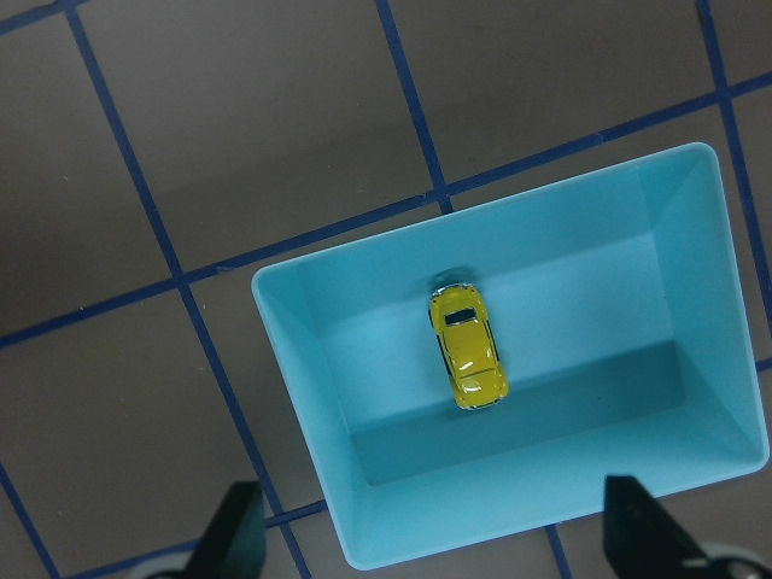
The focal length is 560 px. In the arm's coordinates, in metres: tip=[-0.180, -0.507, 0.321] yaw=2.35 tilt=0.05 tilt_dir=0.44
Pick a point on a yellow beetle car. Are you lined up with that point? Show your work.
Yellow beetle car: pixel (456, 308)
Going straight down, the gripper lands at: (410, 302)
Error right in the picture ≈ 0.037 m
Error up in the picture ≈ 0.000 m
Picture right, in the arm's axes = (cos(yaw), sin(yaw)) = (cos(2.35), sin(2.35)) = (-0.703, 0.711)
Picture up, in the arm's axes = (-sin(yaw), cos(yaw)) = (-0.711, -0.703)
Move = error right × picture right + error up × picture up = 0.037 × (-0.703, 0.711) + 0.000 × (-0.711, -0.703) = (-0.026, 0.026) m
Target = tip + move = (-0.180, -0.507) + (-0.026, 0.026) = (-0.206, -0.481) m
Distance to move = √((-0.026)² + 0.026²) = 0.037 m
Lined up (within 0.02 m)? 0.037 ≥ 0.02, so no
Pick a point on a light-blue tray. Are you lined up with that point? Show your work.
Light-blue tray: pixel (604, 270)
Going straight down, the gripper lands at: (410, 302)
Error right in the picture ≈ 0.166 m
Error up in the picture ≈ 0.026 m
Picture right, in the arm's axes = (cos(yaw), sin(yaw)) = (cos(2.35), sin(2.35)) = (-0.703, 0.711)
Picture up, in the arm's axes = (-sin(yaw), cos(yaw)) = (-0.711, -0.703)
Move = error right × picture right + error up × picture up = 0.166 × (-0.703, 0.711) + 0.026 × (-0.711, -0.703) = (-0.135, 0.100) m
Target = tip + move = (-0.180, -0.507) + (-0.135, 0.100) = (-0.315, -0.407) m
Distance to move = √((-0.135)² + 0.100²) = 0.168 m
Lined up (within 0.02 m)? 0.168 ≥ 0.02, so no
